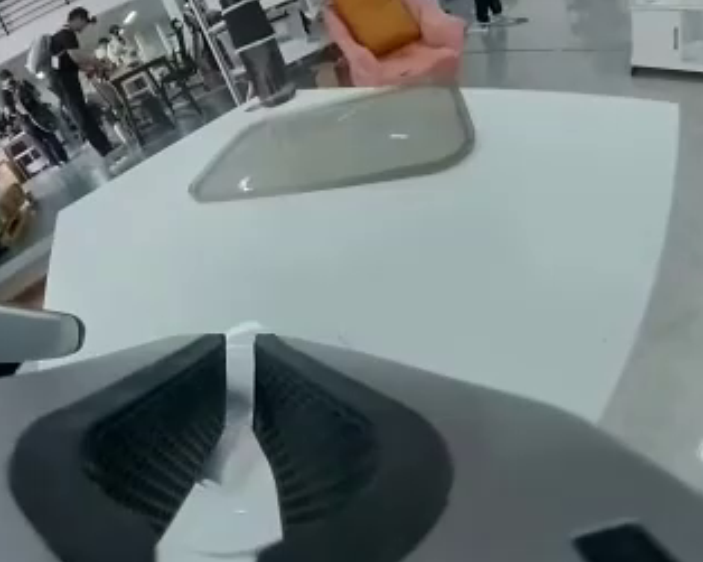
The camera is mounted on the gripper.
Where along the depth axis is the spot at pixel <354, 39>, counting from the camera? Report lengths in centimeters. Somewhere near 164.9 centimeters.
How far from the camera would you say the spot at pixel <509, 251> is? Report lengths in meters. Roughly 0.238 meters.
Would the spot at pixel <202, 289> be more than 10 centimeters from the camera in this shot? Yes
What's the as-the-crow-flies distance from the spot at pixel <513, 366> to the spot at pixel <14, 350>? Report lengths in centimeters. That's roughly 25.4 centimeters.
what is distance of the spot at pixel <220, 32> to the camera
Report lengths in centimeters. Approximately 173.9 centimeters.
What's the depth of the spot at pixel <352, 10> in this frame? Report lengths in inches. Looks like 61.6 inches.
